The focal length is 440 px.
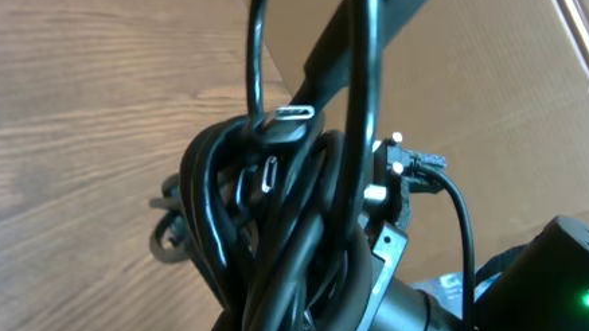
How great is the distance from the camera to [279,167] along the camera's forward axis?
4.24 inches

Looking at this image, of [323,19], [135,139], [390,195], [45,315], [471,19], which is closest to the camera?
[390,195]

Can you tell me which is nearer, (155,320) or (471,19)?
(155,320)

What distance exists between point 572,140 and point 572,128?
18mm

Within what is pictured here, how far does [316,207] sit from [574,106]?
665 mm

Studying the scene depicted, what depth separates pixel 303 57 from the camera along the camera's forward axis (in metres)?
0.81

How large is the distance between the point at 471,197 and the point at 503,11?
285 millimetres

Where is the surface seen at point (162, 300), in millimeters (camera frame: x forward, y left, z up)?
(440, 137, -140)

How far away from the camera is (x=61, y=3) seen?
0.48m

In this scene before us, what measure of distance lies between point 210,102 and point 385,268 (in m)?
0.49

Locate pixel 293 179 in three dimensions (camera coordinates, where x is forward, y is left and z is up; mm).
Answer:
(102, 0, -3)

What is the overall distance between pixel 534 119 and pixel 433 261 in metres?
0.29

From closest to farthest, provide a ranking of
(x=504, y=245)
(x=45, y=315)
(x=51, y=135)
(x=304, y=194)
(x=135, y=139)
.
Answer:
(x=304, y=194)
(x=45, y=315)
(x=51, y=135)
(x=135, y=139)
(x=504, y=245)

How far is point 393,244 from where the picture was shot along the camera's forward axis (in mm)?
191

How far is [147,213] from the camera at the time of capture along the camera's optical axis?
0.47 m

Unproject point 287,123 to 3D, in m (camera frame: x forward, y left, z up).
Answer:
(0.112, 0.002, 0.011)

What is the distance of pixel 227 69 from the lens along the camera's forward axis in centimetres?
70.1

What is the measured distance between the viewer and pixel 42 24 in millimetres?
453

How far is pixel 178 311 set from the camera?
0.45m

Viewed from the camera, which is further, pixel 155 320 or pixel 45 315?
pixel 155 320

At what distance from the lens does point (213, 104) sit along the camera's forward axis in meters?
0.63

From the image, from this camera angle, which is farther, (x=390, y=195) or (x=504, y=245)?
(x=504, y=245)

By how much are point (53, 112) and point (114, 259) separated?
159 millimetres
